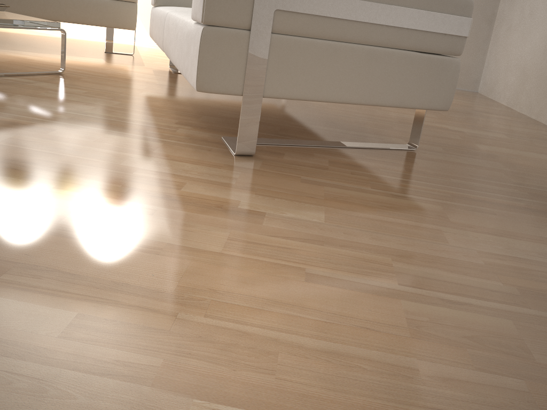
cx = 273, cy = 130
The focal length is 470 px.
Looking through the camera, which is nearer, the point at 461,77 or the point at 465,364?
the point at 465,364

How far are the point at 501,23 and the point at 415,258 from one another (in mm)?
3546

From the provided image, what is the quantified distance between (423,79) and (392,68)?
5.0 inches

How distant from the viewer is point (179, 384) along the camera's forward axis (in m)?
0.54

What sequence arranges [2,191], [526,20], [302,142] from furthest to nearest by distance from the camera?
[526,20] → [302,142] → [2,191]

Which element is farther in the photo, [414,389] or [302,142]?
[302,142]

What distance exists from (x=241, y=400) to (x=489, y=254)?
0.67 m

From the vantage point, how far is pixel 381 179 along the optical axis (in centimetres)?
139

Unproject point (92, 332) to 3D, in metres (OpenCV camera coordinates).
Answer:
(-0.24, 0.26, 0.61)

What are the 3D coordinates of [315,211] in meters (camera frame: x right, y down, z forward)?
(0.10, 0.19, 1.09)

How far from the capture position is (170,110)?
6.14ft

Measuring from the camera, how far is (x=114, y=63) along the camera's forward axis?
2872 mm

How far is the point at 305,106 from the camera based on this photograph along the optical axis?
2.36 meters

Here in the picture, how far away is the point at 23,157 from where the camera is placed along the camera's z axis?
1.16 m

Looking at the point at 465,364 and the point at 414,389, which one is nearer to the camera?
the point at 414,389

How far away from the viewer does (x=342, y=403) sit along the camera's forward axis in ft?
1.80

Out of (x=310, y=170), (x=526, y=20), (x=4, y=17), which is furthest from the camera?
(x=526, y=20)

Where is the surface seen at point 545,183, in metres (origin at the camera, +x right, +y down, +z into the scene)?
(0.92, 0.18, 1.59)

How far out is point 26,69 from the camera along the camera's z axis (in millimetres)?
2298

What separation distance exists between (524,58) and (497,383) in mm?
3206

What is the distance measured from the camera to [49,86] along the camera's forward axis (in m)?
2.00

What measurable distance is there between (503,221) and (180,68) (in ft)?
3.54

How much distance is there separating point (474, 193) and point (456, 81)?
0.41 meters
